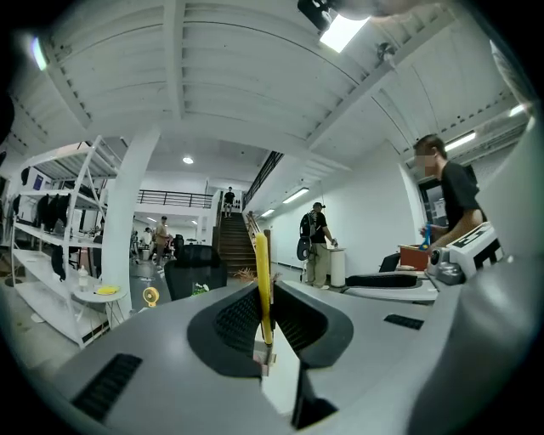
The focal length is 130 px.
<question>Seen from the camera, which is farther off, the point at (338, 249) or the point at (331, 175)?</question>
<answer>the point at (331, 175)</answer>
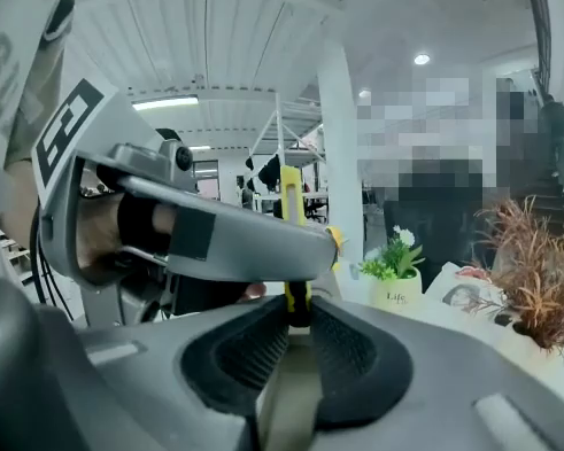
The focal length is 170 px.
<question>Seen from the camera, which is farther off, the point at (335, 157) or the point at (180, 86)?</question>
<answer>the point at (180, 86)</answer>
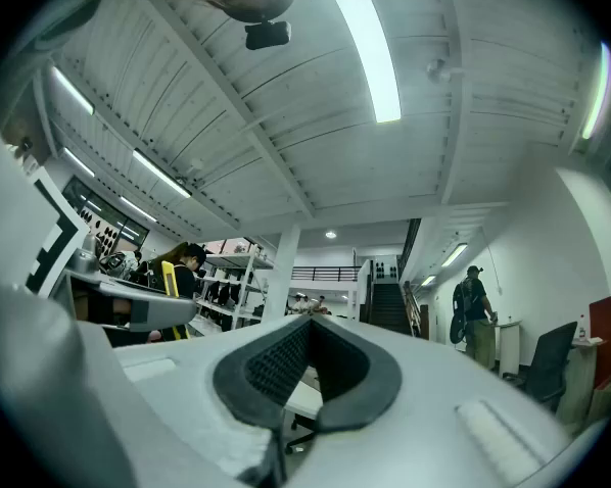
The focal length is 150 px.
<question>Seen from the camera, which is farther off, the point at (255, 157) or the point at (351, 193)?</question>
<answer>the point at (351, 193)</answer>
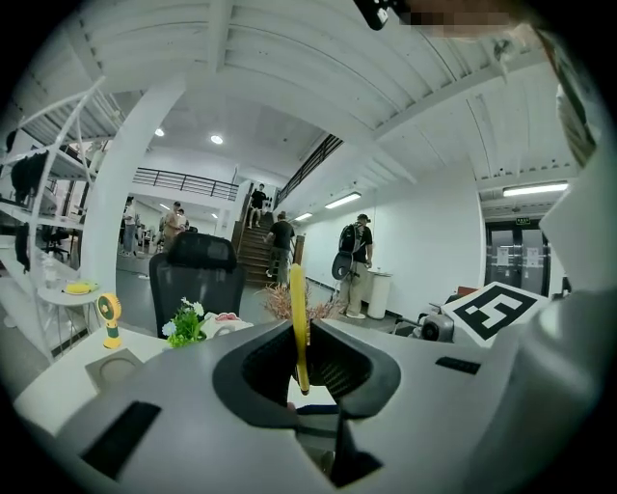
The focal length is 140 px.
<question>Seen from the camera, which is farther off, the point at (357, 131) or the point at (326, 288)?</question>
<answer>the point at (326, 288)</answer>
